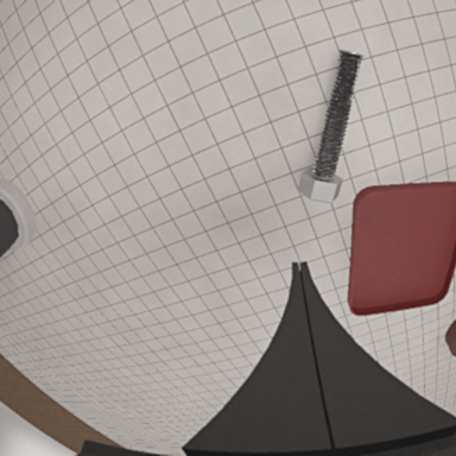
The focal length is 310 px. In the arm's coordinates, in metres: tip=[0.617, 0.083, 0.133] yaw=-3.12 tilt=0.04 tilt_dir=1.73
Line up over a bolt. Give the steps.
Bolt: at (334, 131)
Spot straight below the gripper: (280, 151)
Gap right in the picture ~ 0.040 m
Gap up in the picture ~ 0.022 m
Picture right, in the arm's axes = (cos(yaw), sin(yaw)) = (cos(-3.12), sin(-3.12)) = (-1.000, -0.022)
Picture up, in the arm's axes = (-sin(yaw), cos(yaw)) = (0.022, -1.000)
Move = gap right * picture right + gap up * picture up = 0.040 * (-1.000, -0.022) + 0.022 * (0.022, -1.000) = (-0.040, -0.023) m
Goal = tip + move = (0.617, 0.083) + (-0.040, -0.023) = (0.577, 0.060) m
Distance to move = sqrt((-0.040)**2 + (-0.023)**2) = 0.046 m
Lined up already (within 0.02 m)? 0.046 >= 0.02, so no
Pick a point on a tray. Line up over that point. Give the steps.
Tray: at (405, 245)
Spot straight below the gripper: (280, 151)
Gap right in the picture ~ 0.131 m
Gap up in the picture ~ -0.100 m
Picture right, in the arm's axes = (cos(yaw), sin(yaw)) = (cos(-3.12), sin(-3.12)) = (-1.000, -0.022)
Picture up, in the arm's axes = (-sin(yaw), cos(yaw)) = (0.022, -1.000)
Move = gap right * picture right + gap up * picture up = 0.131 * (-1.000, -0.022) + (-0.100) * (0.022, -1.000) = (-0.133, 0.097) m
Goal = tip + move = (0.617, 0.083) + (-0.133, 0.097) = (0.484, 0.180) m
Distance to move = sqrt((-0.133)**2 + 0.097**2) = 0.165 m
Lined up already (within 0.02 m)? 0.165 >= 0.02, so no
